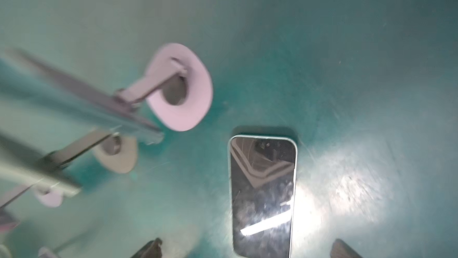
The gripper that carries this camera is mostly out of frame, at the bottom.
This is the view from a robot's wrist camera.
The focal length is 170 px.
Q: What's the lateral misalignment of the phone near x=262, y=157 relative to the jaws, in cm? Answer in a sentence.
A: To line the gripper up with the phone, it needs to move 1.9 cm right.
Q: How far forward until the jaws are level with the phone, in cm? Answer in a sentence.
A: Along the tool axis, the phone sits beyond the tool tip by 10.5 cm.
